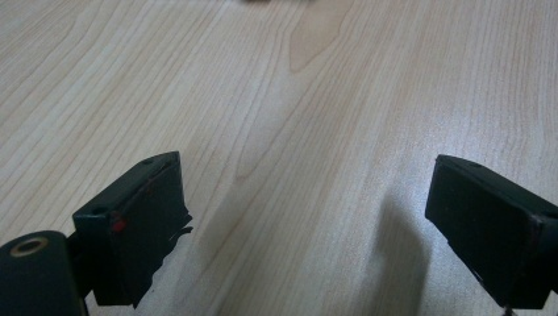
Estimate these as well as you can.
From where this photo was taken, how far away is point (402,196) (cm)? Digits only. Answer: 11.0
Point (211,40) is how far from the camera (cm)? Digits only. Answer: 14.9
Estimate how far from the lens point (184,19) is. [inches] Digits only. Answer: 6.1
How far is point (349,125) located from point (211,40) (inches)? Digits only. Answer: 3.3
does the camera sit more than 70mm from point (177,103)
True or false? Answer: true
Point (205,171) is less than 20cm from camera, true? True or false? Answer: true
